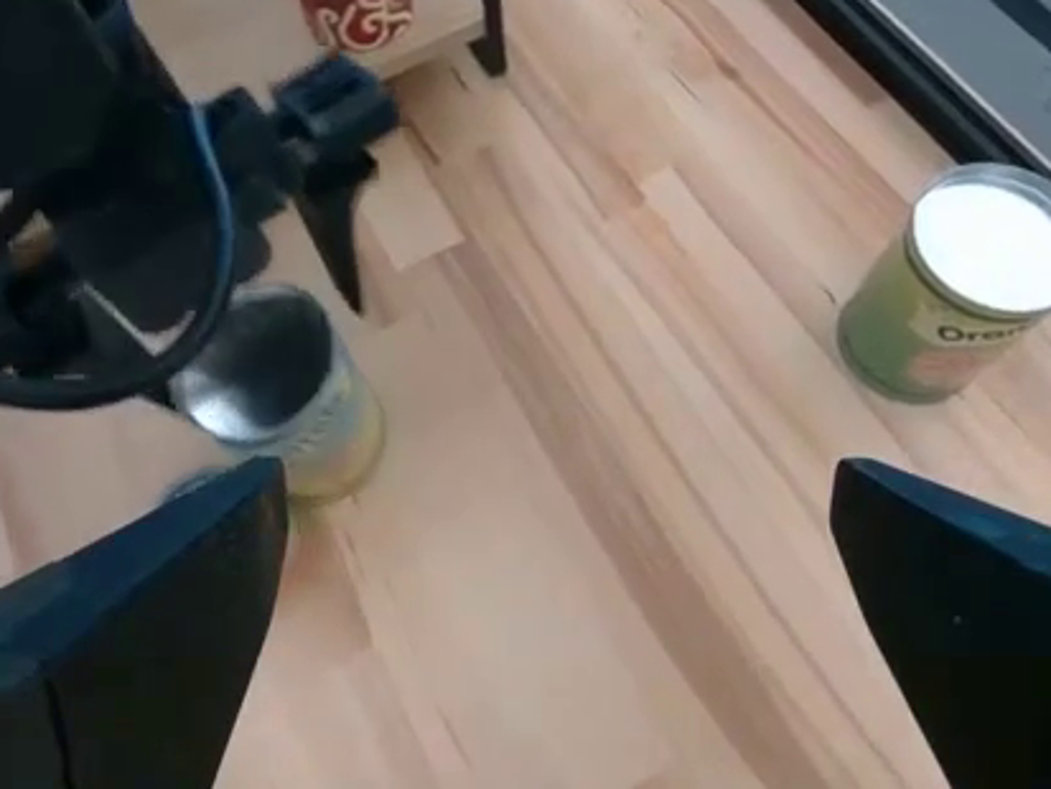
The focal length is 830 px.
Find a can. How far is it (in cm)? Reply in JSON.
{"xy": [986, 265], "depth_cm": 31.7}
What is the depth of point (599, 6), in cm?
51.2
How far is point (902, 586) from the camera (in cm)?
9.2
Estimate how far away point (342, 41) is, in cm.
44.1
